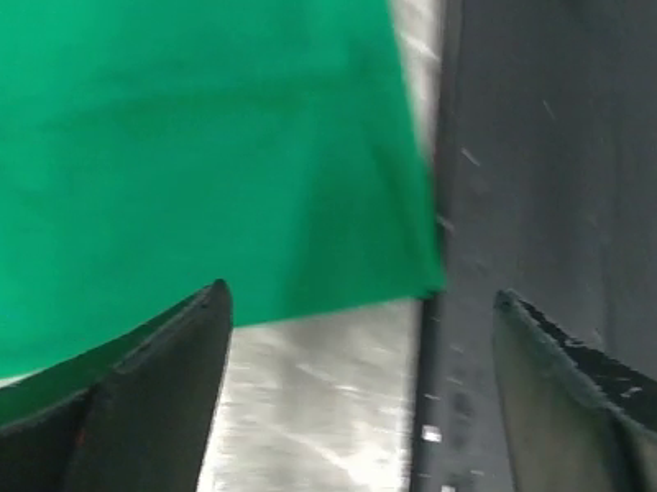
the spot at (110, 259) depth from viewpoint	24.2 cm
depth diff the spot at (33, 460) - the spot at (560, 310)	-16.5 cm
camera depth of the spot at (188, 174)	24.3 cm
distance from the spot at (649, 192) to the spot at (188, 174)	17.6 cm
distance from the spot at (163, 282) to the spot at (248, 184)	4.7 cm
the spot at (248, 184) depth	24.2 cm
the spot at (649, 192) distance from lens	23.8 cm
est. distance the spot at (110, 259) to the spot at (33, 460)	17.7 cm
